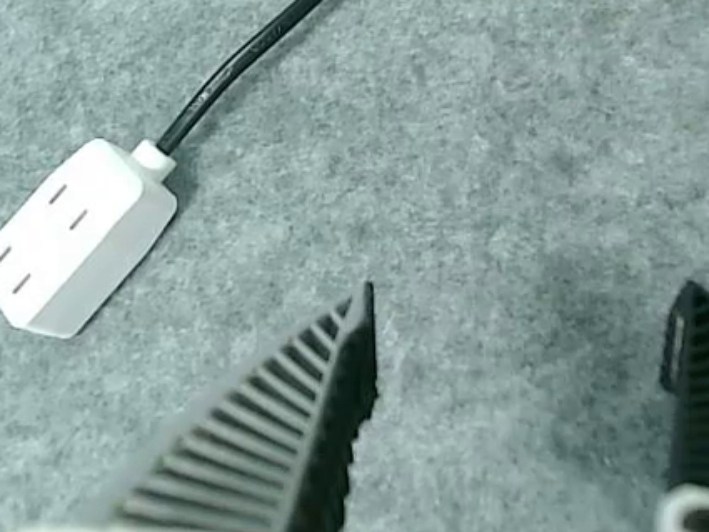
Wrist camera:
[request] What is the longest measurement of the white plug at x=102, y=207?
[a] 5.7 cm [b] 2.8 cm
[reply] [a]
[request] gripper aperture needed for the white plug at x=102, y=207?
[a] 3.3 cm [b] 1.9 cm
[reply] [a]
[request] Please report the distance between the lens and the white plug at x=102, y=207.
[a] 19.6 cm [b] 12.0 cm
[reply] [a]
